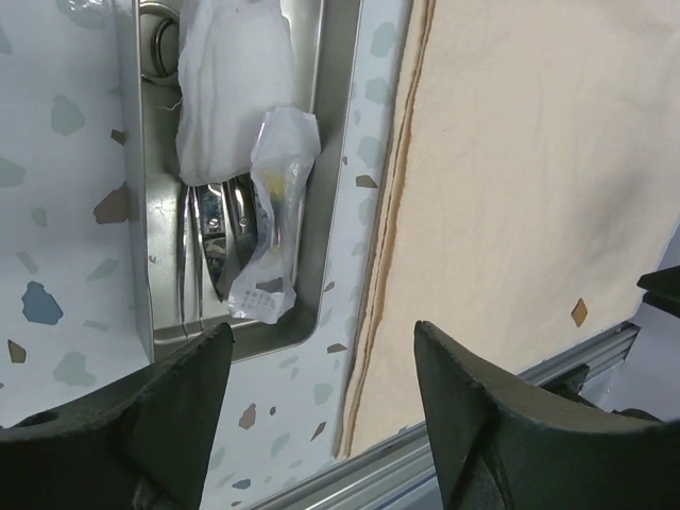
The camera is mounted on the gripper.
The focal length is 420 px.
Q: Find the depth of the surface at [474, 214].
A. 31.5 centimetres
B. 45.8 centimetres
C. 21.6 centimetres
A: A.
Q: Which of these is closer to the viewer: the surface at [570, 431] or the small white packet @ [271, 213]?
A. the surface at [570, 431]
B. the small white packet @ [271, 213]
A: A.
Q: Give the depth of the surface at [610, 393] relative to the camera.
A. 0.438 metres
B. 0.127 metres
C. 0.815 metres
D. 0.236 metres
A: C.
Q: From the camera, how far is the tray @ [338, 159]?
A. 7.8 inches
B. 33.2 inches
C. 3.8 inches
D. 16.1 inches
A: A.
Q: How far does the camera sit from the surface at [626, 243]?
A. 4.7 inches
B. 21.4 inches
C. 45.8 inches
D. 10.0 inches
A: B.
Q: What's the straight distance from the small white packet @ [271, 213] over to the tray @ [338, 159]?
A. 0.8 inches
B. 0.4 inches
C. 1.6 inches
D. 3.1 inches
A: C.
